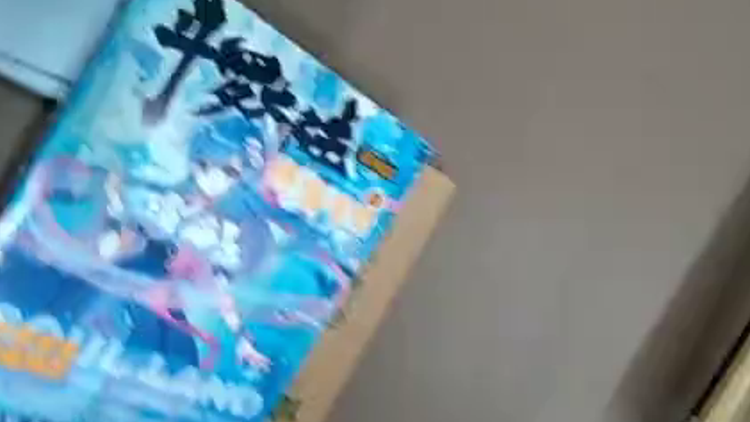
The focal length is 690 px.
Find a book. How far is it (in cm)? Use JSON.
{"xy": [202, 205], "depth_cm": 28.8}
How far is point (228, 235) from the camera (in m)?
0.299
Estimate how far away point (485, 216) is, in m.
0.430
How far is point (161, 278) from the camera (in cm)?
29.1
